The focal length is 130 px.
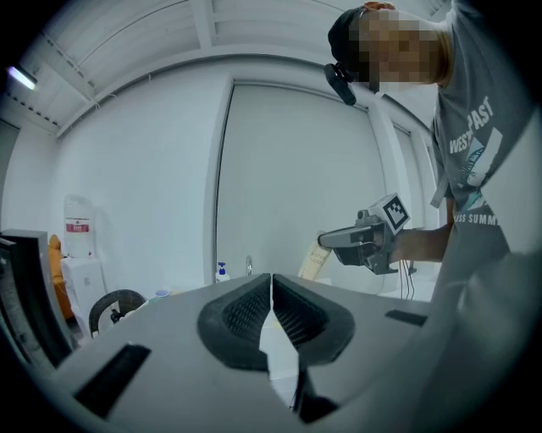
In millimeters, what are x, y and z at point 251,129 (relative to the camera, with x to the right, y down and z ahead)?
(-148, -666, 885)

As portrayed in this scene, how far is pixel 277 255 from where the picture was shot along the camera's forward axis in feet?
2.759

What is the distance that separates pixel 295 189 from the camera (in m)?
0.892

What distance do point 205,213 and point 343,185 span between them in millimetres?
1026

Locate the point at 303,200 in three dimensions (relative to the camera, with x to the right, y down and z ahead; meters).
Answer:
(0.232, -0.101, 0.894)

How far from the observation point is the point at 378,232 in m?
0.205

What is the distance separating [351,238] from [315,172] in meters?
0.816

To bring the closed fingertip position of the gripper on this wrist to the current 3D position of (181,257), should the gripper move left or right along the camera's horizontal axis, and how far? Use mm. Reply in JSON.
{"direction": "left", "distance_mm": 509}

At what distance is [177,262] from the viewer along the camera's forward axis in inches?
23.98

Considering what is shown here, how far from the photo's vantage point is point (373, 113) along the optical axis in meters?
0.997

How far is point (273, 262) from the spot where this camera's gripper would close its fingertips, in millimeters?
773

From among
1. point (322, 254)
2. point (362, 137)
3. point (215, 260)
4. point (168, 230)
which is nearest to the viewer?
point (322, 254)

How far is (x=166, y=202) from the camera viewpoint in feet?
2.043

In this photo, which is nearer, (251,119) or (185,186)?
(185,186)

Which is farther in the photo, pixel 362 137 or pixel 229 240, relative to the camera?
pixel 362 137

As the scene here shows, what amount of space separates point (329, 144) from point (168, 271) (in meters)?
1.492

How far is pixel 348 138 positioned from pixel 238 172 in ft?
3.503

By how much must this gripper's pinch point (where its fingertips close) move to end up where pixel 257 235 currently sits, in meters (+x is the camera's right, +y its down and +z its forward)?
(-0.100, 0.083, 0.724)

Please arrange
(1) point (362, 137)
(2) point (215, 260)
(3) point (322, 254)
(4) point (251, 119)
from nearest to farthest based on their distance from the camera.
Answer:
(3) point (322, 254) → (2) point (215, 260) → (4) point (251, 119) → (1) point (362, 137)

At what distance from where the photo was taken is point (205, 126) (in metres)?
0.677

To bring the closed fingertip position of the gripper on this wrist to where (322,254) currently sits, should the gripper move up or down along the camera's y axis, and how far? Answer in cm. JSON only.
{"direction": "down", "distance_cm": 2.9}

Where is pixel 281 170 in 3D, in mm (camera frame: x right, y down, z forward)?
(76, -321, 889)

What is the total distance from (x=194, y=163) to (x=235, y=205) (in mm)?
361

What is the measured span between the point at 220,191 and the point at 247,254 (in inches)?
18.03

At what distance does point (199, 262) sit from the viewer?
0.626 m

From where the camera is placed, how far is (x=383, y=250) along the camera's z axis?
0.652ft

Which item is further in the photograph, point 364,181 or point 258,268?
point 364,181
